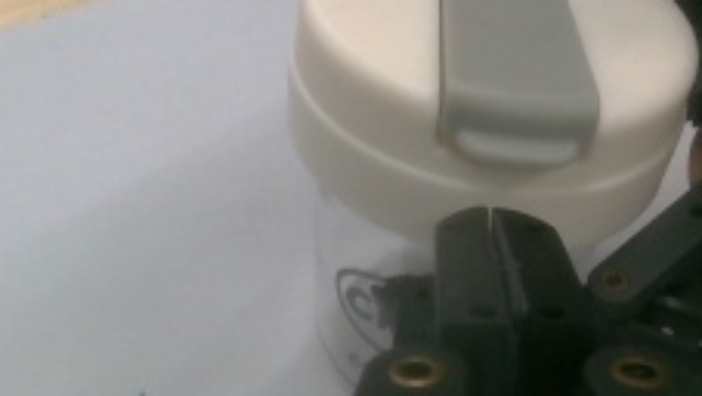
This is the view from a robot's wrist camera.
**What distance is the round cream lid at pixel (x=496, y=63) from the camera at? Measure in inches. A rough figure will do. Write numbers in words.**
Four inches

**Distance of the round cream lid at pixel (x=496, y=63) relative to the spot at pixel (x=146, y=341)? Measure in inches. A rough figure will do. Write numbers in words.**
Six inches

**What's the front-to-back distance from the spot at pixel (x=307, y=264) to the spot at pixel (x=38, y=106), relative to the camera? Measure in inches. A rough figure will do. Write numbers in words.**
Two inches

